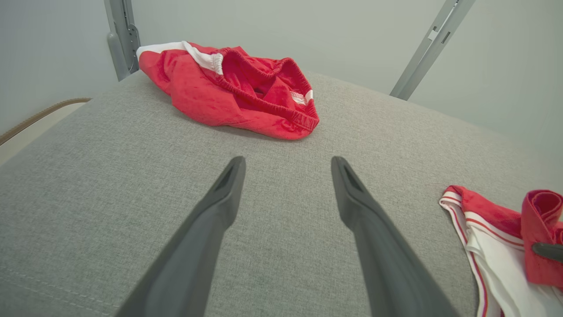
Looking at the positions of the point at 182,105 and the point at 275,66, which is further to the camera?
the point at 275,66

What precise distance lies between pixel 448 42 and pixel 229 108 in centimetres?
76.7

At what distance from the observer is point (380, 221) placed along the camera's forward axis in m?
0.070

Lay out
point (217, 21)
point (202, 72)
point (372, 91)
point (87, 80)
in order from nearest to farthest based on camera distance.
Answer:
point (202, 72), point (372, 91), point (87, 80), point (217, 21)

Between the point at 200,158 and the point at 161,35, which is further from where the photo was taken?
the point at 161,35

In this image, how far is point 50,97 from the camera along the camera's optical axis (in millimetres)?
490

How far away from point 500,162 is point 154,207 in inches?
20.93

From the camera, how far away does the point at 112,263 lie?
0.158 metres

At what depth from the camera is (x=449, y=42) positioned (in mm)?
649

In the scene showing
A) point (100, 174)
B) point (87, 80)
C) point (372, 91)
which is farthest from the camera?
point (87, 80)

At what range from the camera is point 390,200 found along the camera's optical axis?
0.797ft

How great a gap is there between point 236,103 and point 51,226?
0.201m

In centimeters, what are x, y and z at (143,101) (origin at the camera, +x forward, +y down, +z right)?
(28.0, -6.7, -18.3)

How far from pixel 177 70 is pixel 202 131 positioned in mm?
83

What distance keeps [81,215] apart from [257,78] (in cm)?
23.5

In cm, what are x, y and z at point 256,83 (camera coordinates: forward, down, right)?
(29.8, -9.5, -3.4)

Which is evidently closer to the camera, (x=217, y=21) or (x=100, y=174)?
(x=100, y=174)

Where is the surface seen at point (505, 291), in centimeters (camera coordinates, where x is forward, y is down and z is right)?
(20.1, 14.3, 22.8)

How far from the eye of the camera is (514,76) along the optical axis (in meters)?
0.665

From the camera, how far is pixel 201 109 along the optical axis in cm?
25.0

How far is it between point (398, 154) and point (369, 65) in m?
0.543

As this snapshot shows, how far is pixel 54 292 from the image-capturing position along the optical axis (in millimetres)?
145

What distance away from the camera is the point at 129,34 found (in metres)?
0.761
